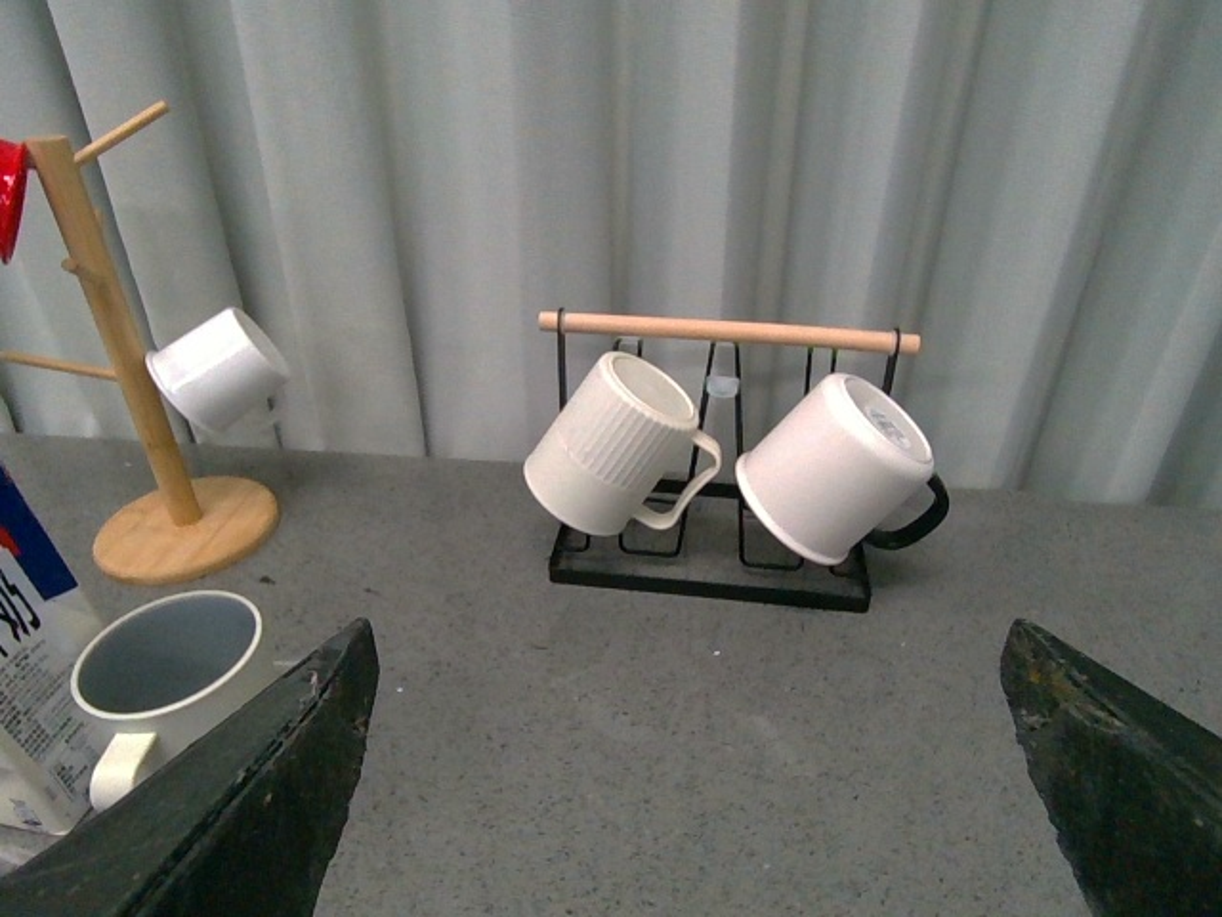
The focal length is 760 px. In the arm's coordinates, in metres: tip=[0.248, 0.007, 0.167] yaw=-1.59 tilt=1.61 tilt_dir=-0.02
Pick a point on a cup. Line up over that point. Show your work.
Cup: pixel (625, 428)
Where the gripper would land: below the image
Offset right in the image ≈ -0.004 m
Offset up in the image ≈ 0.340 m
Image right, in the arm's axes = (cos(yaw), sin(yaw)) = (cos(-1.59), sin(-1.59)) = (-0.019, -1.000)
Image up, in the arm's axes = (-sin(yaw), cos(yaw)) = (1.000, -0.019)
Move = offset right × image right + offset up × image up = -0.004 × (-0.019, -1.000) + 0.340 × (1.000, -0.019) = (0.340, -0.002) m
Goal = tip + move = (0.248, 0.007) + (0.340, -0.002) = (0.588, 0.005) m
Length of the move = √(0.340² + (-0.002)²) = 0.340 m
Lined up before the move (within 0.02 m)? 0.340 ≥ 0.02, so no
